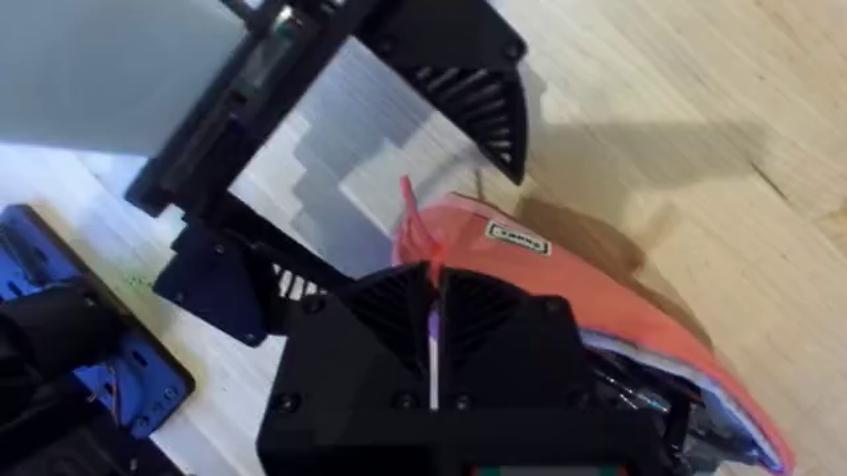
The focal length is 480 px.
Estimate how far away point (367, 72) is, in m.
0.309
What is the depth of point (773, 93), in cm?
26.8
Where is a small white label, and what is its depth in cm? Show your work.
Position in the image: (498, 232)
Endpoints: (487, 227), (551, 250)
Size in pixels = √((551 - 487)² + (250 - 227)²) = 68 px
Physical size ≈ 3.2 cm
Depth = focal length × physical size / size in pixels = 480 × 3.2 / 68 = 22.6 cm
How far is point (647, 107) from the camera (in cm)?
28.1
